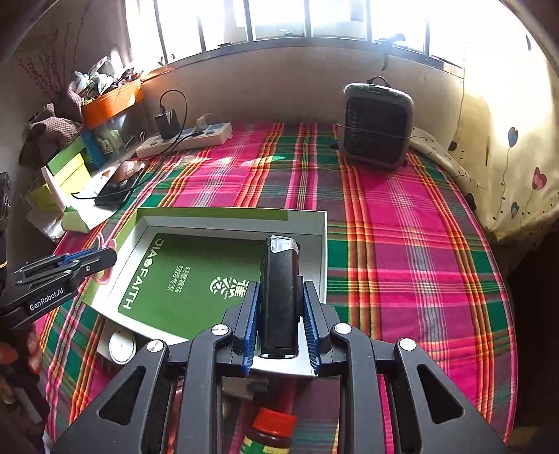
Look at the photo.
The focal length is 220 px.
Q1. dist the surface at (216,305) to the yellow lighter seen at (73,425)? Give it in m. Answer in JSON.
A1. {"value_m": null}

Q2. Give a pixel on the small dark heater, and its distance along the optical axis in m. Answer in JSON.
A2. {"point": [376, 126], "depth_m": 0.267}

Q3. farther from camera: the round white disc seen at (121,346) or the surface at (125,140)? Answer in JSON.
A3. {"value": "surface at (125,140)"}

